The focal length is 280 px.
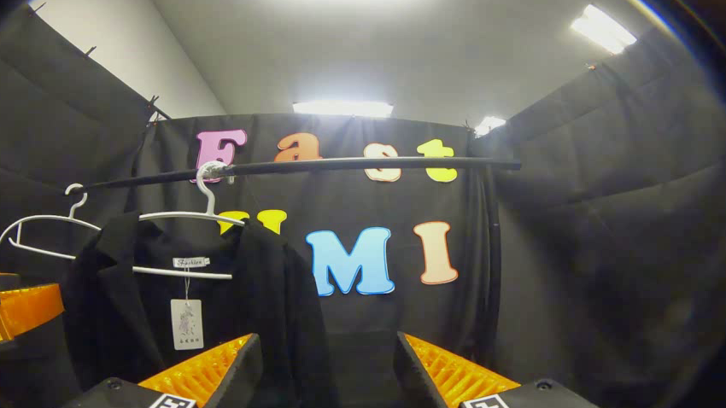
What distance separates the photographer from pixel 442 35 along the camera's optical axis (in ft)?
6.11

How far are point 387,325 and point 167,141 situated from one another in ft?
4.71

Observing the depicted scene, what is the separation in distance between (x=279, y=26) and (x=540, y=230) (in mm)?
2358

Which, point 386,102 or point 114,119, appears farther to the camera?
point 386,102

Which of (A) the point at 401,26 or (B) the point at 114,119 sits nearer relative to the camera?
(B) the point at 114,119

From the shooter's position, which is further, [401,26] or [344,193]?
[401,26]

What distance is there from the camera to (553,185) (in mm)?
838

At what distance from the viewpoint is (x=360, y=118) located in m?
1.39

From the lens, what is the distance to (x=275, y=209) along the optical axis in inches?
43.73

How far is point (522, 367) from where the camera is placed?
67.7cm

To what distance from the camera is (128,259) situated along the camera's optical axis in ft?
0.75

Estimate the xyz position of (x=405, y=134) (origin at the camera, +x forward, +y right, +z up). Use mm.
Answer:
(1373, 225, 410)

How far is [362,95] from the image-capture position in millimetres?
2763

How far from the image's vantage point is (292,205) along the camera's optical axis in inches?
44.57

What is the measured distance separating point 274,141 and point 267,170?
38.07 inches

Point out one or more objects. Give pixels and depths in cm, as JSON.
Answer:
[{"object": "jacket", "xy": [278, 310], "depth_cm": 35.0}]

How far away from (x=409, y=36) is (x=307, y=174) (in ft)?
5.85

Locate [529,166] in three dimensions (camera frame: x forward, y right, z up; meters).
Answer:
(0.980, 0.693, 0.184)
